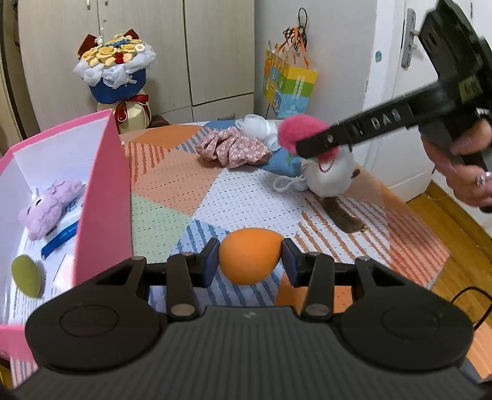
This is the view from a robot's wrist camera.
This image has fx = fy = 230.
Judging from the image, how far is the orange egg-shaped sponge at x=248, y=252 from the colourful gift bag at x=287, y=82 (m)? Roughly is fine.
My estimate is 0.69 m.
To grasp the orange egg-shaped sponge, what opening width is needed (m)? Roughly is fine.
roughly 0.04 m
